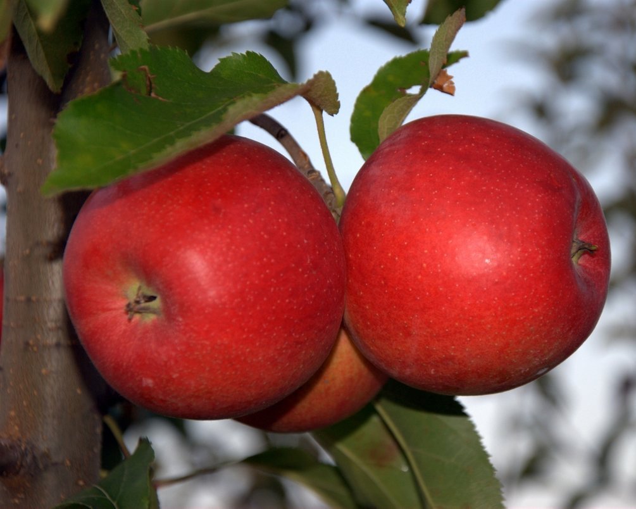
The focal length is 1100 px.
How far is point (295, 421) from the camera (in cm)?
34.9
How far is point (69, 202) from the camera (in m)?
0.335
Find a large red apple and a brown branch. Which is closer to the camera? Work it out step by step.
Large red apple: at (207, 281), depth: about 27.8 cm
Brown branch: at (297, 159), depth: about 34.6 cm
Depths: 27.8 < 34.6
Answer: large red apple
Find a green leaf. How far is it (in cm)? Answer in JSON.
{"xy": [164, 112], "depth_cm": 27.3}
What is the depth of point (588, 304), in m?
0.309
